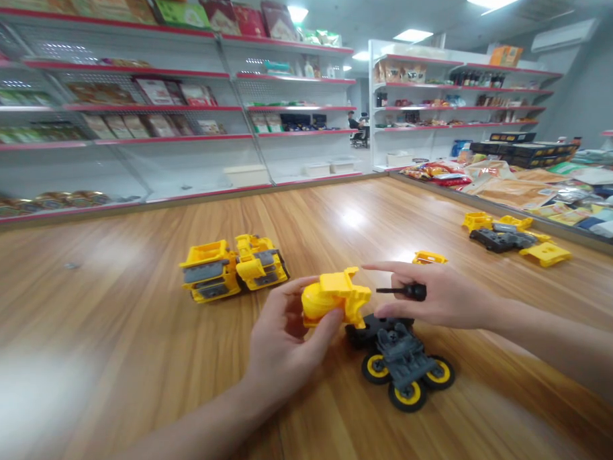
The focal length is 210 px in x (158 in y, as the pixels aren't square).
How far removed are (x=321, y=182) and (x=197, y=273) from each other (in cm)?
67.7

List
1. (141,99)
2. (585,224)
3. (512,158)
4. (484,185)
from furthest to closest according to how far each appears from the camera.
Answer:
(141,99) → (512,158) → (484,185) → (585,224)

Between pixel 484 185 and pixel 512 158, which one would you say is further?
pixel 512 158

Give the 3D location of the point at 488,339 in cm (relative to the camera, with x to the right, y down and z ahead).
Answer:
(21.3, 17.6, 19.5)

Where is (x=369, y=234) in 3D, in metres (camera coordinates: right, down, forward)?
(0.141, 0.014, 0.450)

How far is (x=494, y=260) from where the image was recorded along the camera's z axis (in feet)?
0.982

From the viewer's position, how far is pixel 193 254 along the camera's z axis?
390 millimetres

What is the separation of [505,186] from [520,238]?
1.099 ft

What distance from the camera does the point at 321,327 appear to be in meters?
0.191

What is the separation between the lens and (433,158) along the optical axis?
10.478 feet

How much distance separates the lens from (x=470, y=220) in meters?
0.385

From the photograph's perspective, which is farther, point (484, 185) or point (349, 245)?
point (484, 185)

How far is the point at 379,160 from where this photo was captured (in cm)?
295.7

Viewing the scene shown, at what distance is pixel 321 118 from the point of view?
8.335ft

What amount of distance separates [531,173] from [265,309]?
898 millimetres

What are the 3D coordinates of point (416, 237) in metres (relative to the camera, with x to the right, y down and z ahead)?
(0.235, 0.022, 0.406)

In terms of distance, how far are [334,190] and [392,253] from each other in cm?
46.2

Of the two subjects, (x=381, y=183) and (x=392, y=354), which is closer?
(x=392, y=354)

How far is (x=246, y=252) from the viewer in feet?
1.071

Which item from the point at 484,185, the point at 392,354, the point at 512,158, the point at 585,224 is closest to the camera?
the point at 392,354

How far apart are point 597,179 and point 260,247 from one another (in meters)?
0.958

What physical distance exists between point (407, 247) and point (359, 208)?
0.254m

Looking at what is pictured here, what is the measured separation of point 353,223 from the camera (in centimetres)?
51.3
